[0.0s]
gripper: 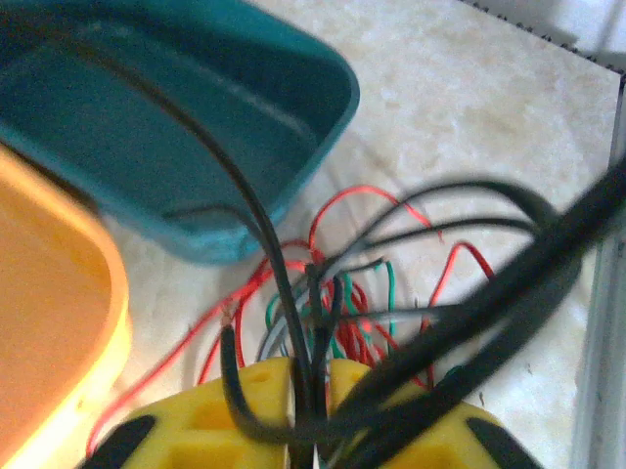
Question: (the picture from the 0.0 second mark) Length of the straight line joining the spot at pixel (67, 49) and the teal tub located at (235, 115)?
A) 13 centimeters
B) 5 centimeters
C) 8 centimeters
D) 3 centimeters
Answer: A

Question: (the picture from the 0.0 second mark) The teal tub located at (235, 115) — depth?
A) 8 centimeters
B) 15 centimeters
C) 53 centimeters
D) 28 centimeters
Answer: D

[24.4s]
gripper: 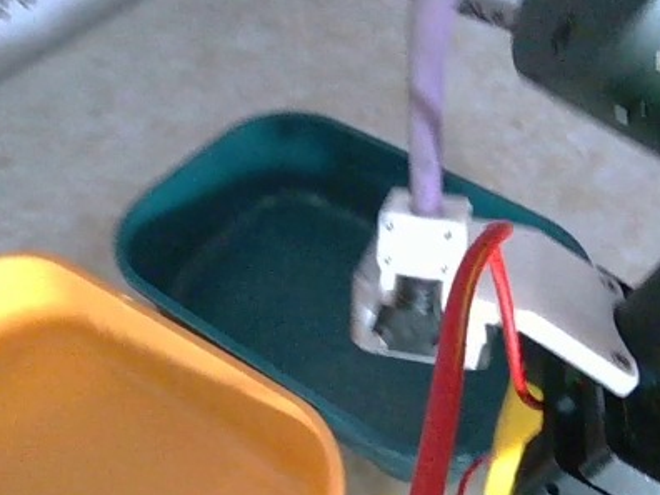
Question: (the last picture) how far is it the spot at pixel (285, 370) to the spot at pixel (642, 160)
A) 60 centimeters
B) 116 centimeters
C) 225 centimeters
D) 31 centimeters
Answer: D

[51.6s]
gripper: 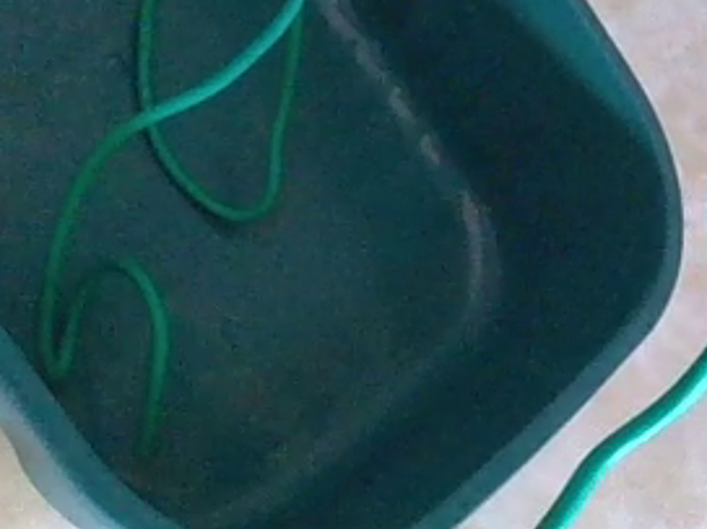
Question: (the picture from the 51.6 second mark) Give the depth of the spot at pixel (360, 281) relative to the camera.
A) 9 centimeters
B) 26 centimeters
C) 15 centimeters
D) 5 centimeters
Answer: B

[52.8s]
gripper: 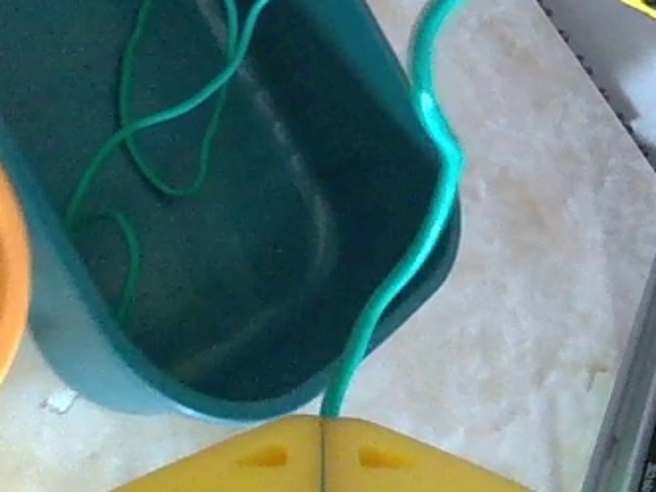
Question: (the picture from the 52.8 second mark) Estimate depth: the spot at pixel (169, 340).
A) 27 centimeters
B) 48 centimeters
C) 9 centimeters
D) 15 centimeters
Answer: A

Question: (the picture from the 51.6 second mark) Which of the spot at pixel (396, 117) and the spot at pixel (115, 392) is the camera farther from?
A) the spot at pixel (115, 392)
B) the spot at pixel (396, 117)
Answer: B

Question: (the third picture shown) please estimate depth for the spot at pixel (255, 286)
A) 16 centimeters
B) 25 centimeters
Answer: B

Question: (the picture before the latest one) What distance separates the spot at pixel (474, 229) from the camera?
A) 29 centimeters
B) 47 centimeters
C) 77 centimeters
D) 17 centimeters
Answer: A

